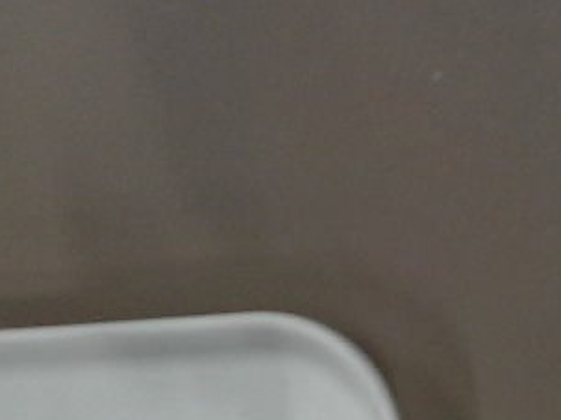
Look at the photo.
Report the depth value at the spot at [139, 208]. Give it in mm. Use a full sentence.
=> The z-distance from the camera to the spot at [139, 208] is 231 mm.
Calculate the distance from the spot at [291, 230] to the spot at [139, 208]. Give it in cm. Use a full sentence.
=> The distance from the spot at [291, 230] to the spot at [139, 208] is 4.3 cm.
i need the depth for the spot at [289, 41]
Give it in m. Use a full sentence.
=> From where the picture was taken, the spot at [289, 41] is about 0.215 m away.
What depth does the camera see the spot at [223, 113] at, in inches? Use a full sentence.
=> The spot at [223, 113] has a depth from the camera of 8.7 in.
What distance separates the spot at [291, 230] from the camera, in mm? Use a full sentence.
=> The z-distance from the camera to the spot at [291, 230] is 215 mm.
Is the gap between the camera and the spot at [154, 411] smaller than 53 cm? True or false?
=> true
